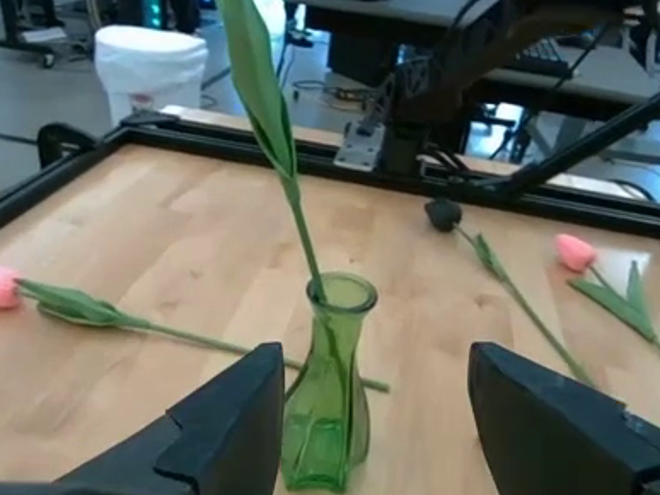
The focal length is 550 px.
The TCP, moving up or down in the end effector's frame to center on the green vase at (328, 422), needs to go 0.130 m down.
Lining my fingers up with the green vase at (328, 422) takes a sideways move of 0.010 m to the left.
